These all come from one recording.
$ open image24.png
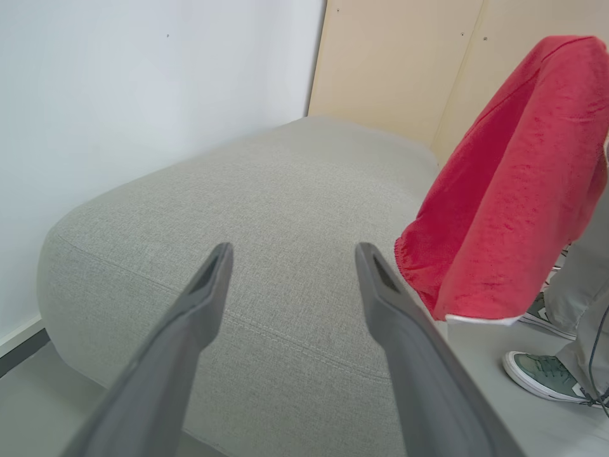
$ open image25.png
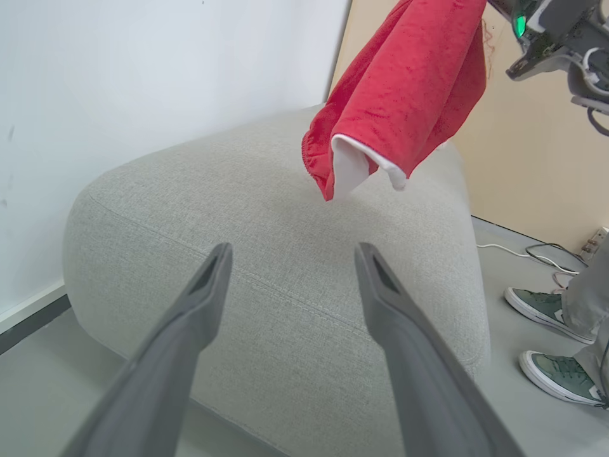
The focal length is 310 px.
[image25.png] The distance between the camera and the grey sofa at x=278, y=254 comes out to 33.7 centimeters.
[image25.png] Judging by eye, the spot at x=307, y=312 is 30.8 centimeters from the camera.
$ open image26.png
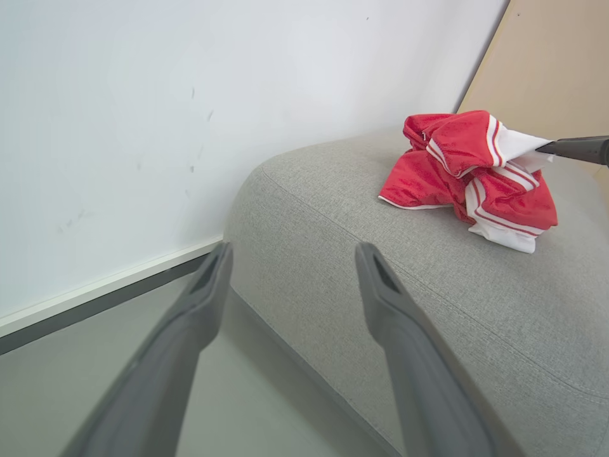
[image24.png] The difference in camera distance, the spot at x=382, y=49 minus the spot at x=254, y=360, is 103.6 centimeters.
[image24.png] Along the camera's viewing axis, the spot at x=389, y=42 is 133.9 centimeters out.
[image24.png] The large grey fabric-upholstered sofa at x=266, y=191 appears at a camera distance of 51.3 centimeters.
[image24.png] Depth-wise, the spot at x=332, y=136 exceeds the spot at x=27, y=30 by 48.7 centimeters.
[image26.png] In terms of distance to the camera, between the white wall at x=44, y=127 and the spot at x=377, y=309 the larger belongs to the white wall at x=44, y=127.
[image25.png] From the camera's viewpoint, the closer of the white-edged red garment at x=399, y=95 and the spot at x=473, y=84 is the white-edged red garment at x=399, y=95.
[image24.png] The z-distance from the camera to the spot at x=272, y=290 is 34.8 centimeters.
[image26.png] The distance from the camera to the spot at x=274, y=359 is 56.5 centimeters.
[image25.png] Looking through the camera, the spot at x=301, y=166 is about 49.8 centimeters away.
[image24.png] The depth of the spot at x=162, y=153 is 72.2 centimeters.
